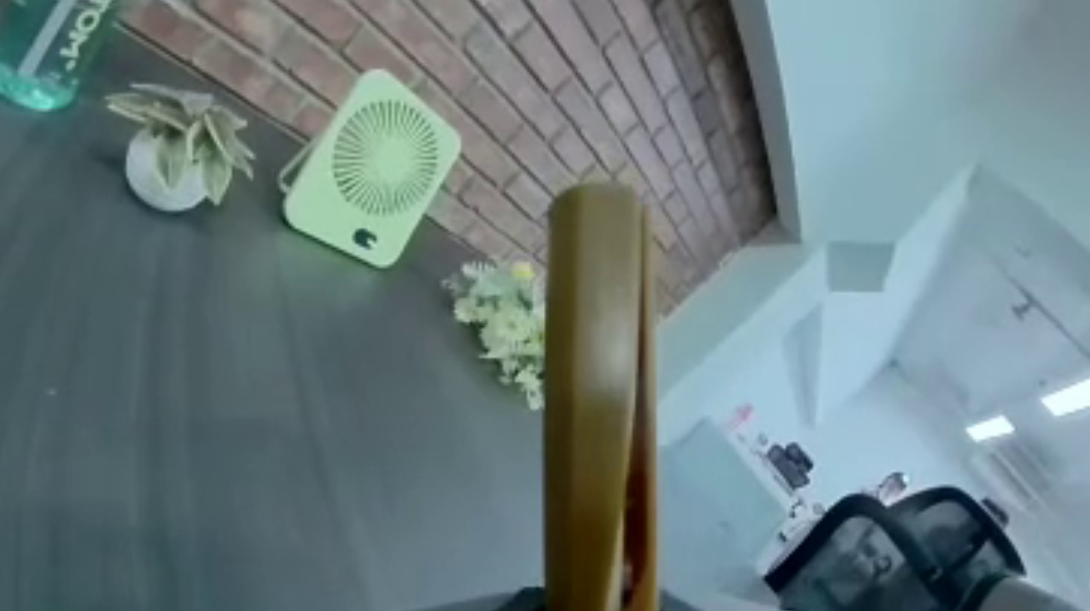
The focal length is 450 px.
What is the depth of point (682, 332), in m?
1.475
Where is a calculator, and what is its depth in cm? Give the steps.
Location: (603, 480)
Opposite edges: (546, 565), (657, 565)
Size in pixels = 657 - 546 = 111 px
Physical size ≈ 2.2 cm
Depth = focal length * physical size / size in pixels = 450 * 2.2 / 111 = 8.9 cm
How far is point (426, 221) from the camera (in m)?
0.714
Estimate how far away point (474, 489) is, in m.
0.311
